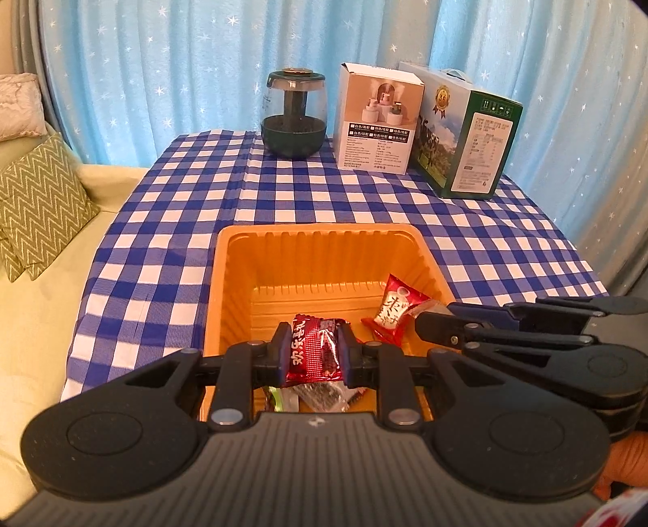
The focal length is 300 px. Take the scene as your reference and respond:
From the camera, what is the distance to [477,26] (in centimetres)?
49.8

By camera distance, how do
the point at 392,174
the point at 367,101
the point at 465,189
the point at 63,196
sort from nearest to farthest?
1. the point at 367,101
2. the point at 465,189
3. the point at 392,174
4. the point at 63,196

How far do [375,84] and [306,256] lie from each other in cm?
32.5

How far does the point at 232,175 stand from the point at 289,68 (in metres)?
0.233

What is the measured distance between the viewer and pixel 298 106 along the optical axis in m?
0.505

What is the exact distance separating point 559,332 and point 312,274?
0.248 m

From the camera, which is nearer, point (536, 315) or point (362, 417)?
point (362, 417)

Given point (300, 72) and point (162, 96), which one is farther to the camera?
point (162, 96)

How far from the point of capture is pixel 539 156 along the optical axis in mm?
707

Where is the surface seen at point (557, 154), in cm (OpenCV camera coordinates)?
(74.0, -31.5, 67.2)

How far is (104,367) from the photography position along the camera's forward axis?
23.1 centimetres

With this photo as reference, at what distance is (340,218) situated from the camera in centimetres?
42.5

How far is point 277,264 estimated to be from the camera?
31.6 centimetres

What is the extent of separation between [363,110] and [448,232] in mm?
246

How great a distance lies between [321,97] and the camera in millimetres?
520

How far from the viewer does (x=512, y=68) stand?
53.9cm

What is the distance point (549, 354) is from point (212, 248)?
35.2cm

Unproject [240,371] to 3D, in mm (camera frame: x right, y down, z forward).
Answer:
(-22, 33, 80)

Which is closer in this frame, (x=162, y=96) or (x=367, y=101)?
(x=367, y=101)

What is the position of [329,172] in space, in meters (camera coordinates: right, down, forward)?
(0.023, -0.151, 0.526)

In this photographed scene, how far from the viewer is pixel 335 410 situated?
0.220 m

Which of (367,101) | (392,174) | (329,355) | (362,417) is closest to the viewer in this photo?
(362,417)

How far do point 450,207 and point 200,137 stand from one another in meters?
0.546
